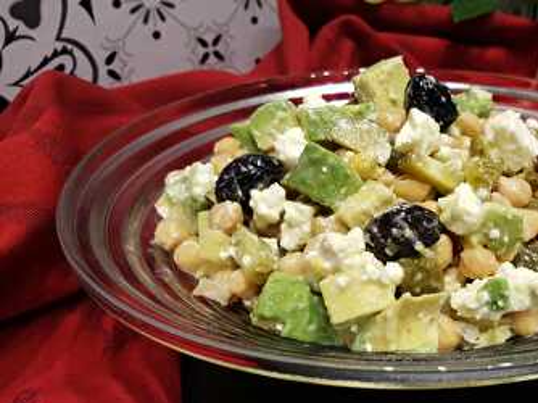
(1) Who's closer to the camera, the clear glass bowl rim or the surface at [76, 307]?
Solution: Weighing the clear glass bowl rim against the surface at [76, 307] for camera distance, the nearer is the clear glass bowl rim.
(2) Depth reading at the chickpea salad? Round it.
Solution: The depth of the chickpea salad is 17 inches.
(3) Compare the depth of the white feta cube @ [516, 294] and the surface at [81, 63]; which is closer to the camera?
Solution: In this photo, of the white feta cube @ [516, 294] and the surface at [81, 63], the one closer to the camera is the white feta cube @ [516, 294].
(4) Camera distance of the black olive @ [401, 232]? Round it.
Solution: The black olive @ [401, 232] is at a depth of 17 inches.
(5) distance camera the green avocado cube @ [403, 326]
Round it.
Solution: Relative to the camera, the green avocado cube @ [403, 326] sits at a depth of 16 inches.
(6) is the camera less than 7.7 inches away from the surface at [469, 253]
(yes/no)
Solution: no
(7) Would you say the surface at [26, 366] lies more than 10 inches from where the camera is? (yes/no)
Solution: yes
